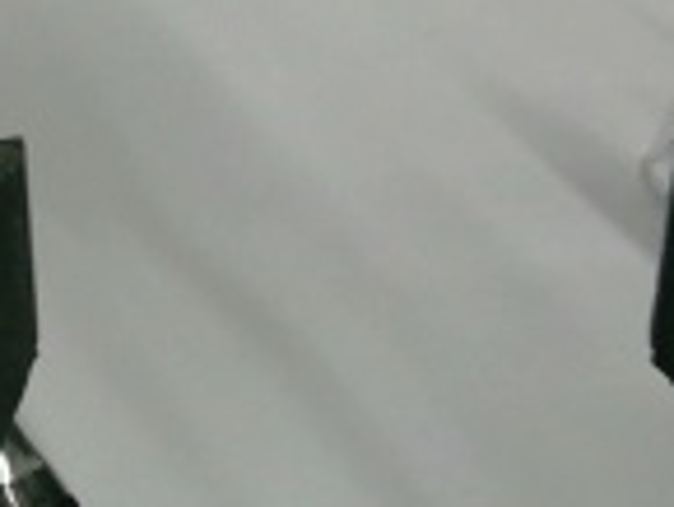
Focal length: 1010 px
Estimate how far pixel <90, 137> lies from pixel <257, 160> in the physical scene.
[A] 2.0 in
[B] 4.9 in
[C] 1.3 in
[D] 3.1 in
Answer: [A] 2.0 in
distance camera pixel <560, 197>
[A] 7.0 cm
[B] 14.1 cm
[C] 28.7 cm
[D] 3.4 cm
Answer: [C] 28.7 cm
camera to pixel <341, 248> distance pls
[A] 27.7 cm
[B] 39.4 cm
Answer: [A] 27.7 cm
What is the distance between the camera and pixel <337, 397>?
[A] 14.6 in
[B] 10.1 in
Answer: [B] 10.1 in
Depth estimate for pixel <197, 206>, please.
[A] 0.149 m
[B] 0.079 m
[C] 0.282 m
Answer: [C] 0.282 m
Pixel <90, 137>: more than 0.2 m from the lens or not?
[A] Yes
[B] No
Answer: [A] Yes
